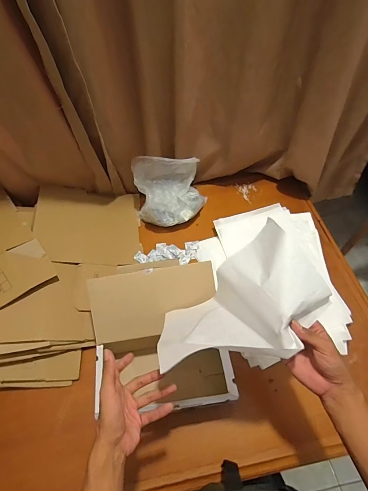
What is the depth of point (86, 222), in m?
0.87
